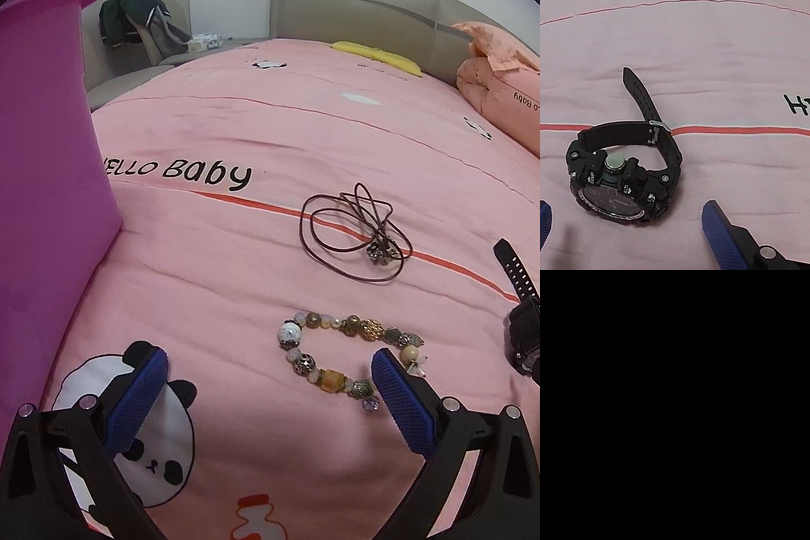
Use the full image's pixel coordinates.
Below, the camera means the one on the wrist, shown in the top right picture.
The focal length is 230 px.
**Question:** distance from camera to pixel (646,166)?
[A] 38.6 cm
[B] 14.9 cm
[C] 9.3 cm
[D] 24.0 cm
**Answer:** B

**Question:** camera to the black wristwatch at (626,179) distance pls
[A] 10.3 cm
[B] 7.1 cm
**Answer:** A

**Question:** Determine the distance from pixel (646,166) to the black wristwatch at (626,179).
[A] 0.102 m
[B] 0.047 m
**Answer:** B

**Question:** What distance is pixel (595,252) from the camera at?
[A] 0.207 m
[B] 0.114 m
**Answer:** B

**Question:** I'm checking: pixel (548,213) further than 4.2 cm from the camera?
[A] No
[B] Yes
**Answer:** B

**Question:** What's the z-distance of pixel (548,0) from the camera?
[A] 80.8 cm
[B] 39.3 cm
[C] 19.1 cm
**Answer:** B

